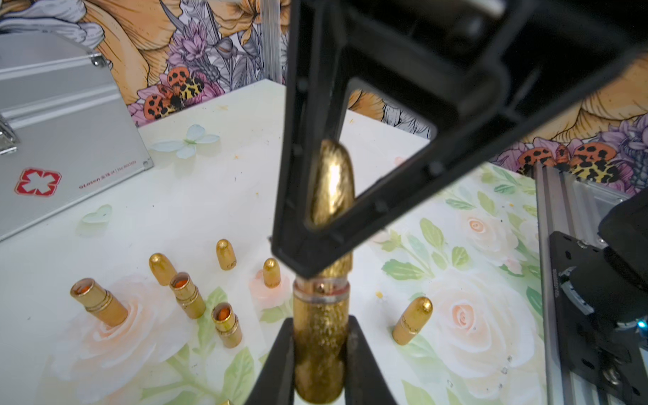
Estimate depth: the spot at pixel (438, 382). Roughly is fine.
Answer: About 236 millimetres from the camera.
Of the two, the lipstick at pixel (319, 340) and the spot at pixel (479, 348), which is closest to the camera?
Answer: The lipstick at pixel (319, 340), I think.
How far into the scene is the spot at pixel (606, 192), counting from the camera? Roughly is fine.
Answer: About 466 millimetres.
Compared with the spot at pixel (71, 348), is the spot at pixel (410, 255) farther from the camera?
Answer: yep
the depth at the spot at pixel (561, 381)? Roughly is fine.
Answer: I'd say 248 millimetres.
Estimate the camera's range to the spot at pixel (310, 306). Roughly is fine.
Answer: Maybe 81 millimetres.
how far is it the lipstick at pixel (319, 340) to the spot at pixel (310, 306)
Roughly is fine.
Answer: 11 millimetres
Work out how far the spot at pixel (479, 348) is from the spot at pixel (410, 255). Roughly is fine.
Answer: Around 116 millimetres.
